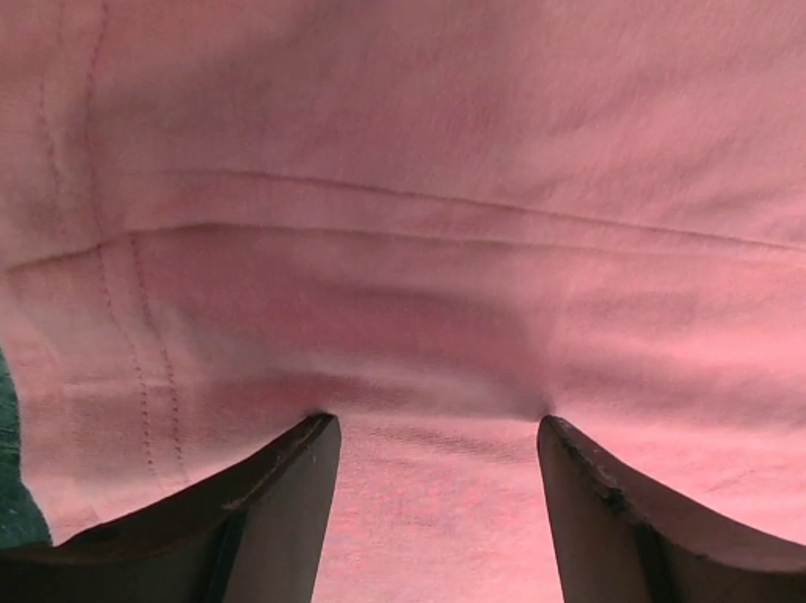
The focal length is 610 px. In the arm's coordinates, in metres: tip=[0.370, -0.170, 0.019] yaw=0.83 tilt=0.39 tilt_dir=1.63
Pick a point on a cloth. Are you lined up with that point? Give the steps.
Cloth: at (441, 211)
Where the gripper would land: (427, 416)
Gap right in the picture ~ 0.003 m
Gap up in the picture ~ 0.054 m
Picture right, in the arm's axes = (cos(yaw), sin(yaw)) = (cos(0.83), sin(0.83)) = (0.675, 0.738)
Picture up, in the arm's axes = (-sin(yaw), cos(yaw)) = (-0.738, 0.675)
Move = gap right * picture right + gap up * picture up = 0.003 * (0.675, 0.738) + 0.054 * (-0.738, 0.675) = (-0.038, 0.039) m
Goal = tip + move = (0.370, -0.170) + (-0.038, 0.039) = (0.332, -0.131) m
Distance to move = sqrt((-0.038)**2 + 0.039**2) = 0.054 m
Lined up (within 0.02 m)? 0.054 >= 0.02, so no
